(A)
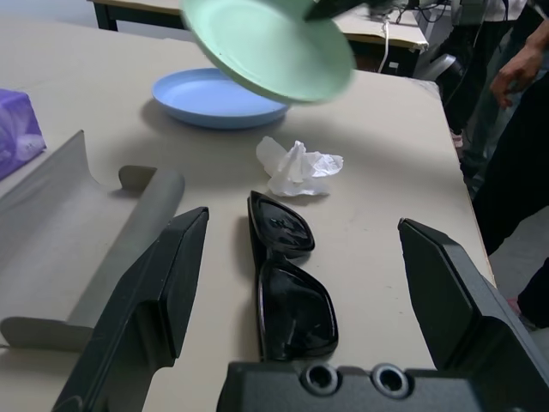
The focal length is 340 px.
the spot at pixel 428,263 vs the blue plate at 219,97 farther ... the blue plate at 219,97
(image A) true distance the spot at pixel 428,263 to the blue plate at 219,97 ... 17 in
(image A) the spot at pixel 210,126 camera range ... 16 in
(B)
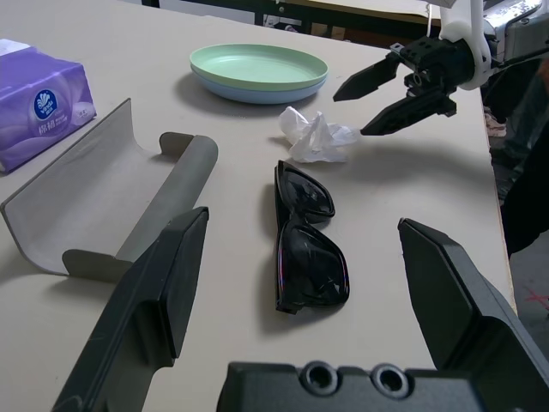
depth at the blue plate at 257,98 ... 16 in
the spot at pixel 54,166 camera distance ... 9 in
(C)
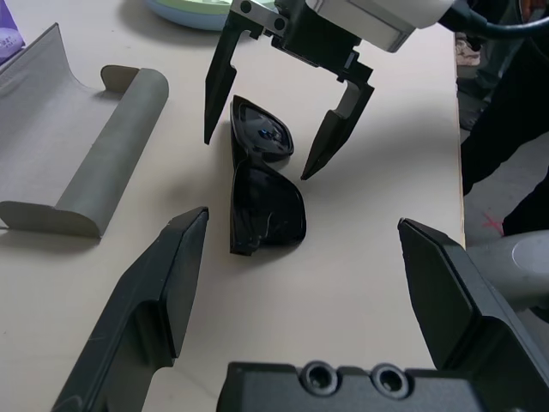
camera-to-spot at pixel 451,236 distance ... 10 in
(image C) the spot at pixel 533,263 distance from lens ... 15 in
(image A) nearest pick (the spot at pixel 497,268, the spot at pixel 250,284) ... the spot at pixel 250,284
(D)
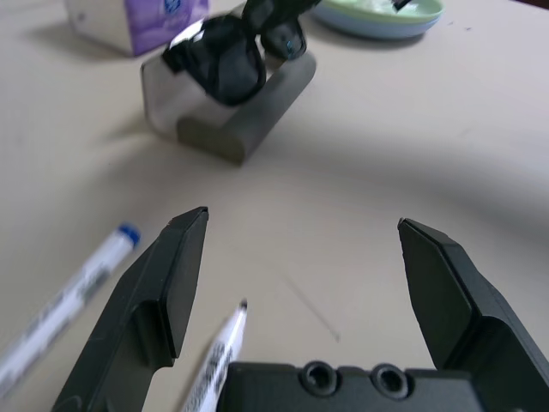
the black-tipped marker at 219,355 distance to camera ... 6 in
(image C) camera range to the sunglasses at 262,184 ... 9 in
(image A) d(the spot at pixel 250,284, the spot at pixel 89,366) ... 7 in
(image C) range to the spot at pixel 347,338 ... 8 in
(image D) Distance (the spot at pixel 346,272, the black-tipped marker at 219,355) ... 4 in
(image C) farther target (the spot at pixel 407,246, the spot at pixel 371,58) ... the spot at pixel 371,58
